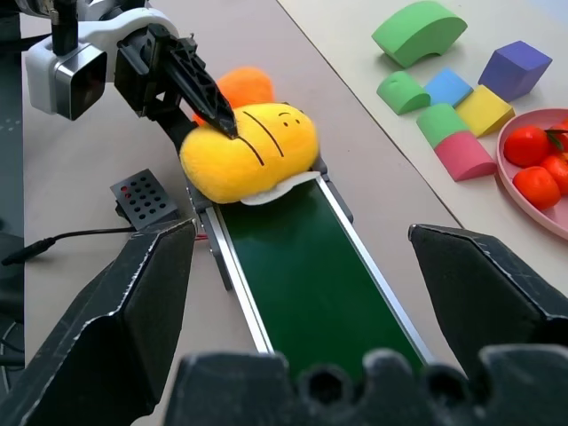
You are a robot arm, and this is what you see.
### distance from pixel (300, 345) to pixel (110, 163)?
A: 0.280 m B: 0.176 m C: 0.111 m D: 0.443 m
A: 0.280 m

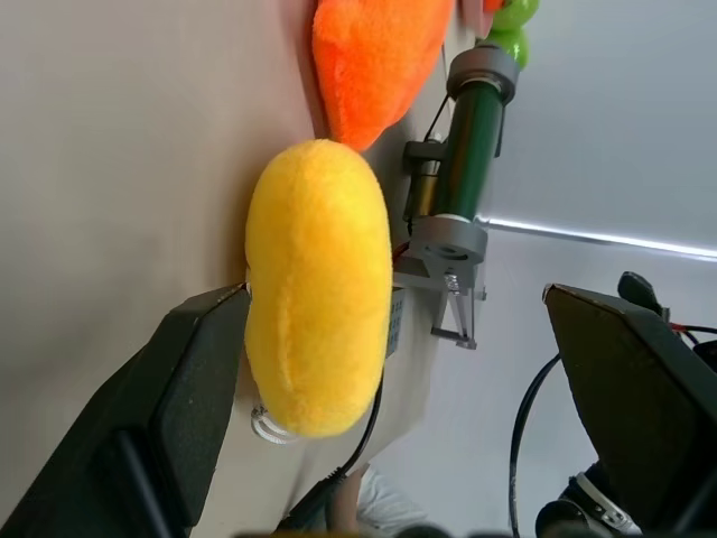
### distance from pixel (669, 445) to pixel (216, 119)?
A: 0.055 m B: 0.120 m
B: 0.120 m

